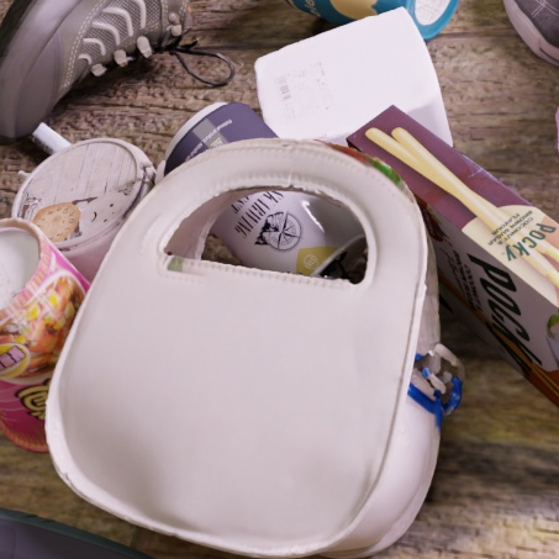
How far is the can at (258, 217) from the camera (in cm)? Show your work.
Edges: (192, 116), (339, 275)
Real size ≈ 12.1 cm
Apparent size = √((339 - 192)² + (275 - 116)²) = 217 px
Focal length ≈ 1130 px
Depth = focal length · real size / apparent size = 1130 · 12.1 / 217 = 63.0 cm
